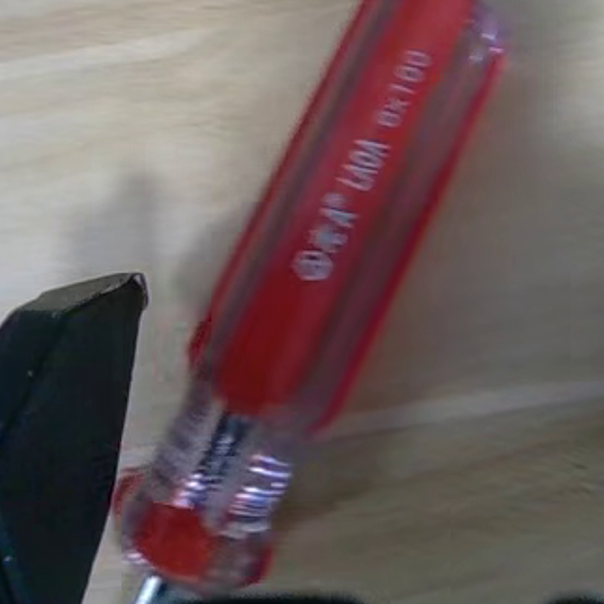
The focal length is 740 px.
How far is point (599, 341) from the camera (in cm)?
10.8
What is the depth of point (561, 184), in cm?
11.4
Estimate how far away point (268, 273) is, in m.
0.099
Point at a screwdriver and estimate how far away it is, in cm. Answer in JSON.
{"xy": [343, 249], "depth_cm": 9.9}
